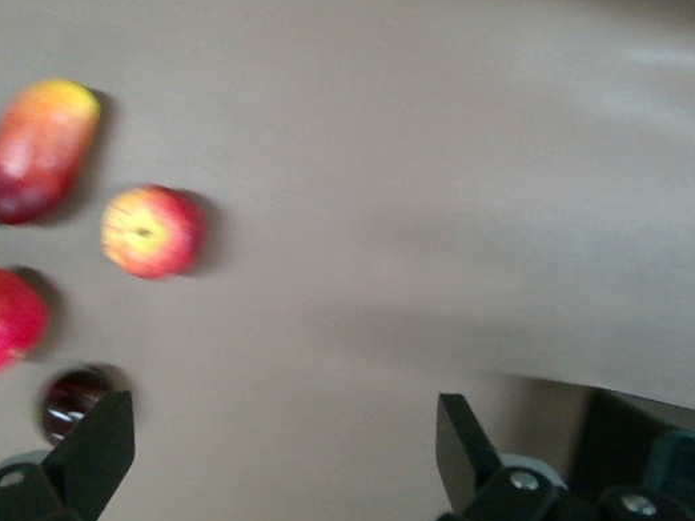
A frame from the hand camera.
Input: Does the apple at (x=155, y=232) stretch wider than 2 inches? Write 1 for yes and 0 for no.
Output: 1
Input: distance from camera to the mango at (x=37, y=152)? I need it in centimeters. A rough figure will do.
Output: It's roughly 37 centimeters from the lens.
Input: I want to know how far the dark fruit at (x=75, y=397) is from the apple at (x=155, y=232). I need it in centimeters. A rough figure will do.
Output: ~14 centimeters
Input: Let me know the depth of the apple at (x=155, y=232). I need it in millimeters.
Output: 362 millimeters.
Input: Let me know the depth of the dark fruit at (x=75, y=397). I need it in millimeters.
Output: Roughly 385 millimeters from the viewpoint.
